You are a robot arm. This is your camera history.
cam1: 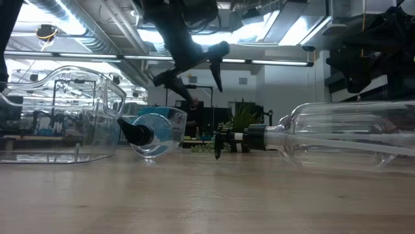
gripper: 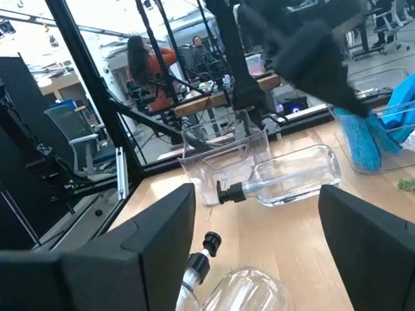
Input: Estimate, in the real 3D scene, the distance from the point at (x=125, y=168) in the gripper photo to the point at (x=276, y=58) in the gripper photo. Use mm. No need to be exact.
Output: 631
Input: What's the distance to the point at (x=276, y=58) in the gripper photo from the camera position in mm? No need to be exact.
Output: 275
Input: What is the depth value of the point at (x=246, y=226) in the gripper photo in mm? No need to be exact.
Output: 433
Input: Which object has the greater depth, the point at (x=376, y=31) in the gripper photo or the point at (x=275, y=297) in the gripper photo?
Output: point at (x=376, y=31) in the gripper photo
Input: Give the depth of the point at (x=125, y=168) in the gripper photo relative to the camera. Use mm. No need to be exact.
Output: 813
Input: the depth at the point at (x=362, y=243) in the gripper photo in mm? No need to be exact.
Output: 74
